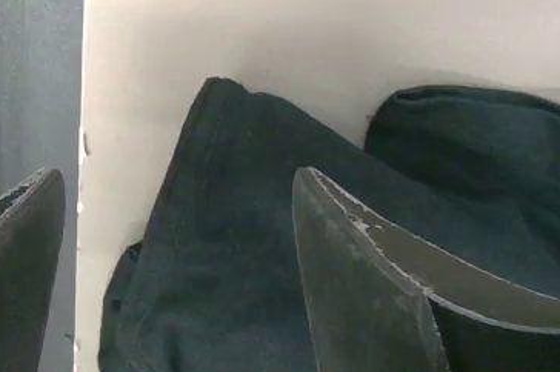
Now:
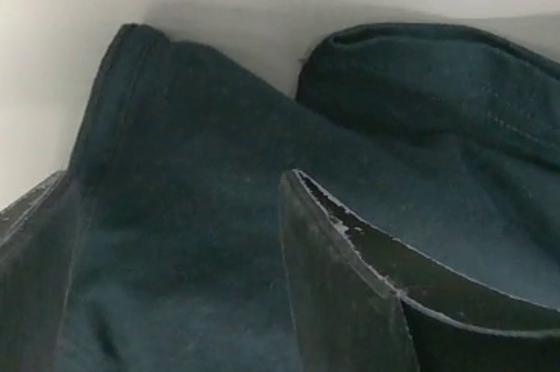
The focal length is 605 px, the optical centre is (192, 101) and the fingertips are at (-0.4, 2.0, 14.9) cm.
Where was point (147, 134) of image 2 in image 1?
[227, 174]
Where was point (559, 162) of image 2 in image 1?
out of view
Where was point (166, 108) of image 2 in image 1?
[247, 151]
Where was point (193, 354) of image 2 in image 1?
out of view
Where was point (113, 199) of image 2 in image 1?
[194, 234]
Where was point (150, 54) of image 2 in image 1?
[232, 103]
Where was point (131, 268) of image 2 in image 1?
[206, 301]
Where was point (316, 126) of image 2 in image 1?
[381, 173]
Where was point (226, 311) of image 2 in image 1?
[290, 351]
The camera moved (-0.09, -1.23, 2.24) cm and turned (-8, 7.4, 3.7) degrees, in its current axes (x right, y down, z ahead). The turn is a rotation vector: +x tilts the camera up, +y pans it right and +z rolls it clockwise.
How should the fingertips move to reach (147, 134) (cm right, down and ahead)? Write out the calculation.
Match in image 1: (227, 174)
Lens distortion: small
Without the rotation = (227, 174) rotated by (8, -7.4, -3.7) degrees = (151, 89)
Shift in y = 89 - 134 = -45 px
Pixels from centre = 89 - 101 = -12 px
Depth = (focal length * move down - pixels from centre * move ahead) / shift = (605 * (-1.23) - (-12) * 2.24) / (-45) = (-744.15 - (-26.88)) / (-45) = -717.27 / (-45) = 15.9 cm
Right of the camera = (x - centre x) * depth / focal length = (147 - 192) * 15.9 / 605 = -1.2 cm
Down from the camera = (y - centre y) * depth / focal length = (134 - 101) * 15.9 / 605 = 0.9 cm
From the fingertips = (right, down, depth) - fingertips = (-1.2, 0.9, 15.9) - (-0.4, 2.0, 14.9) = (-0.8, -1.1, 1.0) cm
Is that point where the fingertips would close? no
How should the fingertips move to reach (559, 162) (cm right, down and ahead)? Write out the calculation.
Match in image 1: out of view, so can't triangulate
Depth: about 17.1 cm
Right of the camera = (x - centre x) * depth / focal length = (559 - 192) * 17.1 / 605 = 10.4 cm
Down from the camera = (y - centre y) * depth / focal length = (162 - 101) * 17.1 / 605 = 1.7 cm
From the fingertips = (right, down, depth) - fingertips = (10.4, 1.7, 17.1) - (-0.4, 2.0, 14.9) = (10.8, -0.3, 2.2) cm
Is that point where the fingertips would close? no
